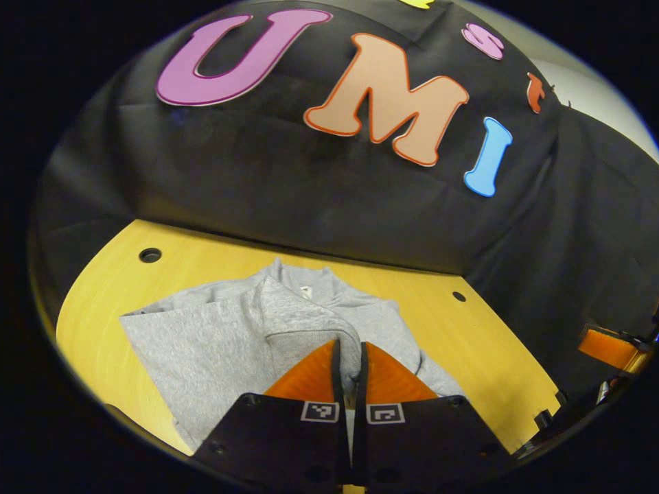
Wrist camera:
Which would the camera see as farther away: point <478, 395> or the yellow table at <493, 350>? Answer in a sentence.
I think the yellow table at <493, 350>.
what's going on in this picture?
a gripper with orange fingers is reaching toward a grey piece of clothing on a yellow wooden table, with colourful letters on a black cloth behind it.
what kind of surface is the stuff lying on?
it's on a light yellow wooden tabletop with a couple of round holes in it.
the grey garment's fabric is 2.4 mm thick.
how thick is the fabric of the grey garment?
2.4 mm
